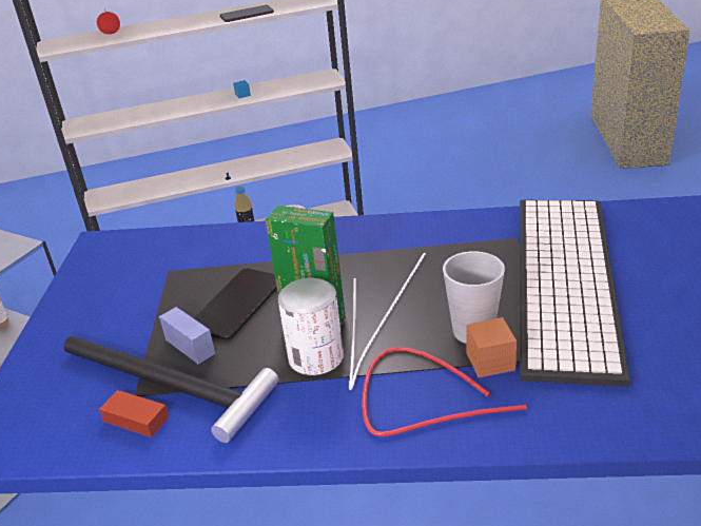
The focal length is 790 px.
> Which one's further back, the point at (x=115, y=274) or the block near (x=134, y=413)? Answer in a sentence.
Of the point at (x=115, y=274) and the block near (x=134, y=413), the one farther from the camera is the point at (x=115, y=274).
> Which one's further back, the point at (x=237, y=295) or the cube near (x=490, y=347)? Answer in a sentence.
Of the point at (x=237, y=295) and the cube near (x=490, y=347), the one farther from the camera is the point at (x=237, y=295).
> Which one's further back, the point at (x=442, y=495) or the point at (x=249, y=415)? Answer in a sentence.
Of the point at (x=442, y=495) and the point at (x=249, y=415), the one farther from the camera is the point at (x=442, y=495).
